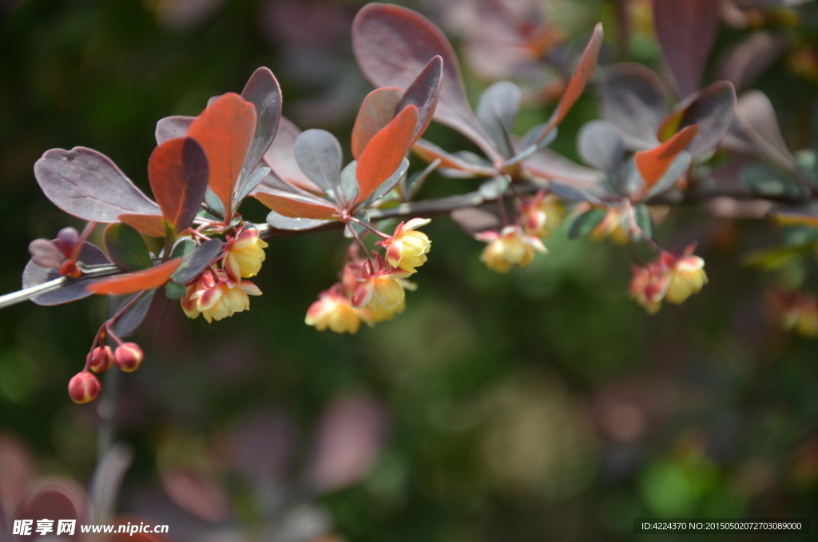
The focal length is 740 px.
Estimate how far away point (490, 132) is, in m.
0.17
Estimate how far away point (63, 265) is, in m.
0.14
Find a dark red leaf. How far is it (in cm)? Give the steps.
Pixel: (264, 117)
Opposite edges: (236, 204), (268, 68)
Span in pixels = √((268 - 236)² + (204 - 68)²) = 140 px
Actual span ≈ 2.6 cm
Depth = focal length × actual span / span in pixels = 740 × 2.6 / 140 = 13.7 cm
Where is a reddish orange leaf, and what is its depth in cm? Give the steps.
Pixel: (225, 141)
Opposite edges: (225, 218), (228, 93)
Span in pixels = √((228 - 225)² + (218 - 93)²) = 125 px
Actual span ≈ 2.1 cm
Depth = focal length × actual span / span in pixels = 740 × 2.1 / 125 = 12.4 cm
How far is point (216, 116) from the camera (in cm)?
12.3
